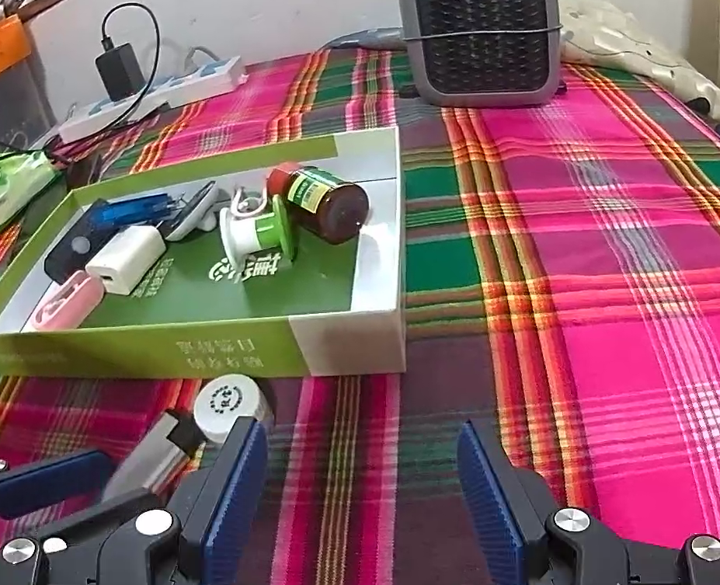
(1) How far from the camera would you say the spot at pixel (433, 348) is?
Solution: About 18.6 cm
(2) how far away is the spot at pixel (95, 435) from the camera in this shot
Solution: About 18.2 cm
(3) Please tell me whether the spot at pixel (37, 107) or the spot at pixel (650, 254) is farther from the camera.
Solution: The spot at pixel (37, 107)
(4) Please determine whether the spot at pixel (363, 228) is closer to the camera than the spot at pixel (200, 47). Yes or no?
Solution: Yes
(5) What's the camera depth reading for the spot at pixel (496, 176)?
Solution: About 26.7 cm
